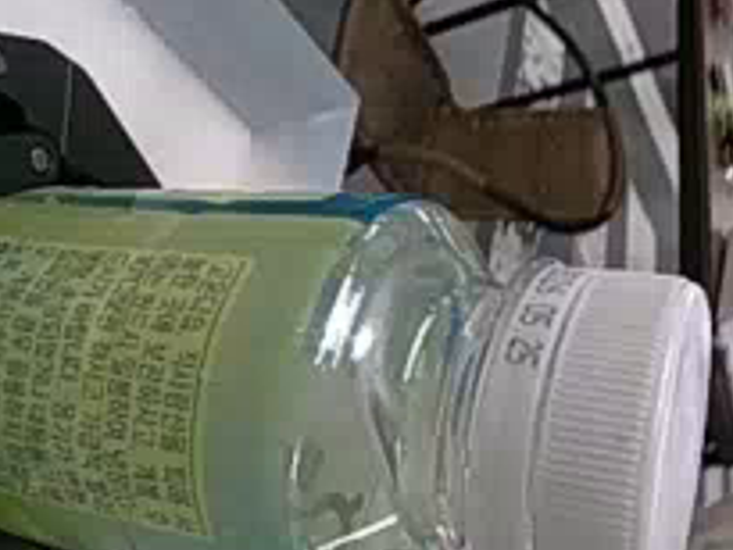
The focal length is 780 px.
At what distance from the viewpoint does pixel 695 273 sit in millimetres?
1171

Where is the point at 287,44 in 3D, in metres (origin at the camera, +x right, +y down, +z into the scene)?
(-0.043, -0.135, 0.478)

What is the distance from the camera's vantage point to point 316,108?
0.515 m

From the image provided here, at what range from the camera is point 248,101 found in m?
0.528

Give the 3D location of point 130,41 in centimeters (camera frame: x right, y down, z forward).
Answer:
(-13.2, -13.3, 48.2)

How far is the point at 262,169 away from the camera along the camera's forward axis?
533 mm

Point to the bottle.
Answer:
(252,398)

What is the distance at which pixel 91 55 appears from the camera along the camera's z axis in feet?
1.500

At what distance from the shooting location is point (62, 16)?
17.60 inches

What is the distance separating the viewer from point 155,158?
47.9cm

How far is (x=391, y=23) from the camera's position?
1624 mm
